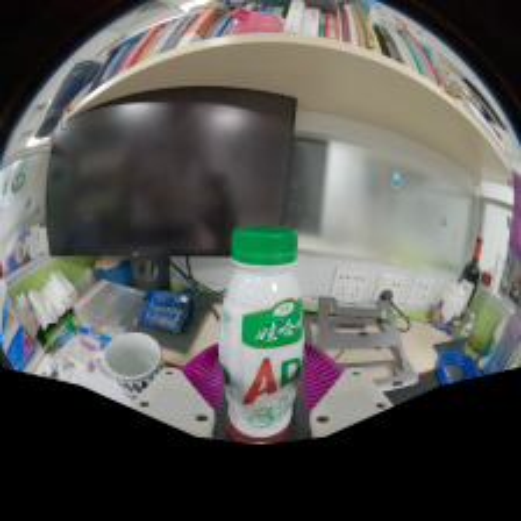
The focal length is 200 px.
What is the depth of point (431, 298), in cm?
42.4
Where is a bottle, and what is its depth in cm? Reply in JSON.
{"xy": [261, 338], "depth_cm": 9.5}
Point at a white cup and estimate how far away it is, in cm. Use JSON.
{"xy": [133, 361], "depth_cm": 21.4}
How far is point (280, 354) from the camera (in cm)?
9.7
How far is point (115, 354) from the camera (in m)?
0.184
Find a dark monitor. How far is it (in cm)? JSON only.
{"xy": [173, 170], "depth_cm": 30.0}
